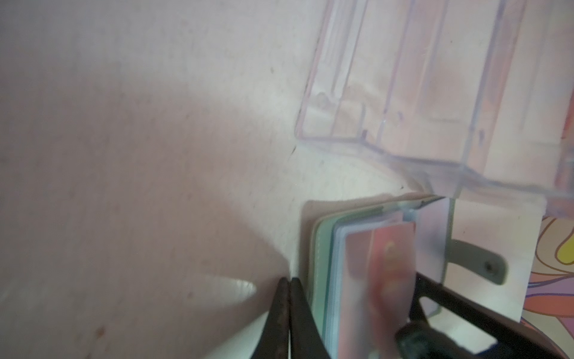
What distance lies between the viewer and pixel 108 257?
6.3 cm

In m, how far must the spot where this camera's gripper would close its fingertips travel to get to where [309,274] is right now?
0.016

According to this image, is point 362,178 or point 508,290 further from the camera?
point 508,290

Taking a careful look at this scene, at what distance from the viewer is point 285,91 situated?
85 millimetres

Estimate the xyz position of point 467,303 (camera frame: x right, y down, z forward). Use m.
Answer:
(0.109, 0.073, 0.122)

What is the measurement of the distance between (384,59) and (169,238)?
5.23 inches

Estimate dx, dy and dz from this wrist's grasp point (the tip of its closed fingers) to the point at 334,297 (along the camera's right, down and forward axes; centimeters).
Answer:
(2.6, 1.1, 1.5)

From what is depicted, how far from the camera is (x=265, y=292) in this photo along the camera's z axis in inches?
3.71

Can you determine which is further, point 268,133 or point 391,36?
point 391,36

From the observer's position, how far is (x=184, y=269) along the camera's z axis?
0.245ft

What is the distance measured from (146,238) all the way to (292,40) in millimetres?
89

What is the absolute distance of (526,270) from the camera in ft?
1.341

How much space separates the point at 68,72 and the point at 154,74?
0.063ft

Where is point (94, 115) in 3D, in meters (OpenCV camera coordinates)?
(-0.055, -0.016, 0.057)

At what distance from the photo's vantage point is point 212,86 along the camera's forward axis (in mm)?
71

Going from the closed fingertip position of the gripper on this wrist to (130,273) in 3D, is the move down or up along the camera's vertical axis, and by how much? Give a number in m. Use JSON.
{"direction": "up", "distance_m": 0.021}

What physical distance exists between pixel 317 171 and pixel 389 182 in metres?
0.058

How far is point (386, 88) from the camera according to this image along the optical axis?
0.116m

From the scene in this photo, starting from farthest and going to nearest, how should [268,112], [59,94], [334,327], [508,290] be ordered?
[508,290] > [334,327] > [268,112] > [59,94]

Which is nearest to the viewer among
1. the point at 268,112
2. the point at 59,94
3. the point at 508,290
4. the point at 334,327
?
the point at 59,94

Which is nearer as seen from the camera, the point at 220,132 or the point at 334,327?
the point at 220,132

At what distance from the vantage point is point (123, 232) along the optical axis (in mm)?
64

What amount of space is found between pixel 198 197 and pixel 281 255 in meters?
0.046

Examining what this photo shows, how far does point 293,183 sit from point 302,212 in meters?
0.015

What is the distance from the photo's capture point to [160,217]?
0.224 ft

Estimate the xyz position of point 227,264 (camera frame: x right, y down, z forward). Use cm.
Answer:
(-2.5, 3.4, 8.3)

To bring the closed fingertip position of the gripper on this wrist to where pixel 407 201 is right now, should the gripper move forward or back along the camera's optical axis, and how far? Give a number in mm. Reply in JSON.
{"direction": "forward", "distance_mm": 46}
